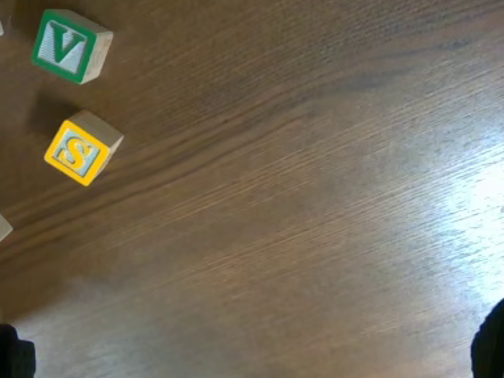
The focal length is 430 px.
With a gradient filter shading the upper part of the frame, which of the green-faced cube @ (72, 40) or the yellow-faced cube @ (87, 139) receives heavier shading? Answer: The green-faced cube
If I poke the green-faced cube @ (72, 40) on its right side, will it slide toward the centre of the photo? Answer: No
